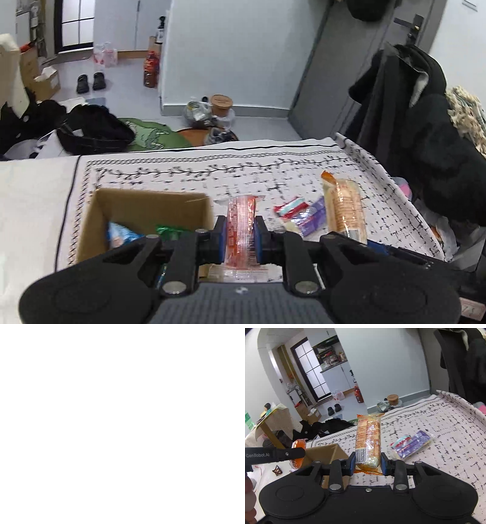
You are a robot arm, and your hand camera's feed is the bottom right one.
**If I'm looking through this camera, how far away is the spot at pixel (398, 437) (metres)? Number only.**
0.356

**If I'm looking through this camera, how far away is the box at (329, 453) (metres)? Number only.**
0.319

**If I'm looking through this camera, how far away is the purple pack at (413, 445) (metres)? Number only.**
0.278

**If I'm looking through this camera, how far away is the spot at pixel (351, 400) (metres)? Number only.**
2.083

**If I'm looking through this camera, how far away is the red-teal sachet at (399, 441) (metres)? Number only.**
0.323

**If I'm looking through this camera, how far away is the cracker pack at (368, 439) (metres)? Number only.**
0.133

